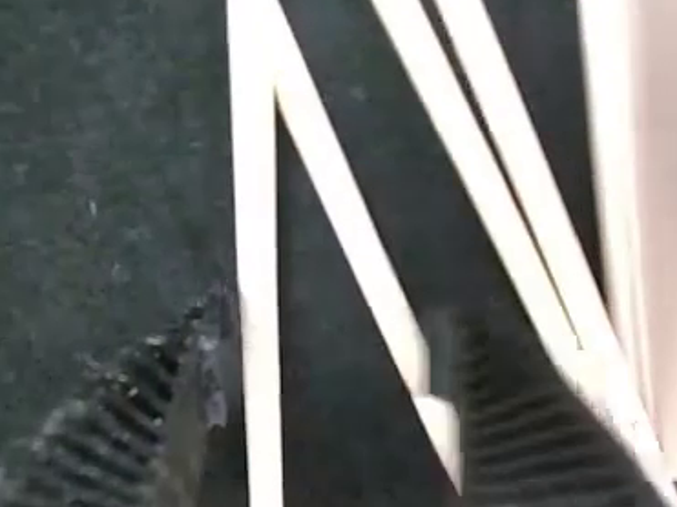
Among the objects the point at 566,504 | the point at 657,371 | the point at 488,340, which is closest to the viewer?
the point at 566,504

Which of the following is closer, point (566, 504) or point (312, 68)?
point (566, 504)

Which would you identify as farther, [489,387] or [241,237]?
[241,237]

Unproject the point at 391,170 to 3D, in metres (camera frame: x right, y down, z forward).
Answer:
(0.008, -0.013, 0.130)

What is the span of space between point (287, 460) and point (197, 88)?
69 millimetres

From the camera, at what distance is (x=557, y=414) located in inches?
3.93

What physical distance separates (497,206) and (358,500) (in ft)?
0.202

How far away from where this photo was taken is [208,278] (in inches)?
5.23

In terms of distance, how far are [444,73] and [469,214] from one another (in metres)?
0.024

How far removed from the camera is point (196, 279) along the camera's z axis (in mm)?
133

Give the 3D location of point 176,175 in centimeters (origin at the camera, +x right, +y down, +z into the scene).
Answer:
(-2.5, -1.2, 12.5)

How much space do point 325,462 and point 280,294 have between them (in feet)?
0.115

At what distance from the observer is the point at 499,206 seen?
0.441ft

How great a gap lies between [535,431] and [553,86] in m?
0.055

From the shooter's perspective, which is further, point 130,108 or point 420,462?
point 420,462

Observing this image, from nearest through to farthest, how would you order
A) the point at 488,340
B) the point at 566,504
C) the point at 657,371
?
1. the point at 566,504
2. the point at 488,340
3. the point at 657,371

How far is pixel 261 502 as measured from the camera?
0.500 ft

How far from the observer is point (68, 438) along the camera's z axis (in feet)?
0.319

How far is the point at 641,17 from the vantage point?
0.118 meters

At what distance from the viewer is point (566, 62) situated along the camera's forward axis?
0.412 ft

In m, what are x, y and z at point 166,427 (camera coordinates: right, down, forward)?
(-0.021, 0.021, 0.102)

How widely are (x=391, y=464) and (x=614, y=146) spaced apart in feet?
0.226

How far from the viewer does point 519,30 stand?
123mm
